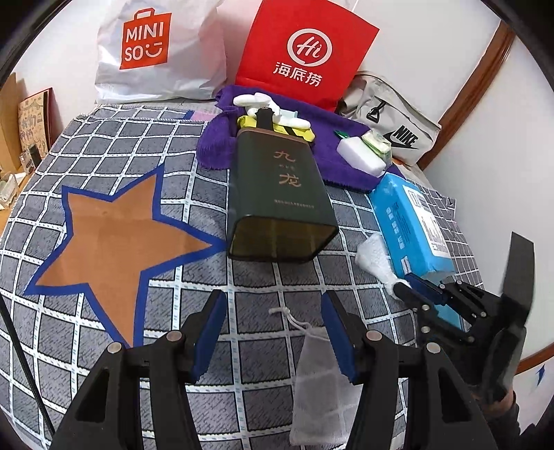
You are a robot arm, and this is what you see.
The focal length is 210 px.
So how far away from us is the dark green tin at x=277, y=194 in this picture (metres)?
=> The camera is 0.15 m from the dark green tin at x=277, y=194.
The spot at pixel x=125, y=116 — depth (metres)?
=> It's roughly 0.22 m from the lens.
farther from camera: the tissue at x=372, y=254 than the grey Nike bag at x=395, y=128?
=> no
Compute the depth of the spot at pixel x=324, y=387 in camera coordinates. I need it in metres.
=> I'd say 0.14 m.
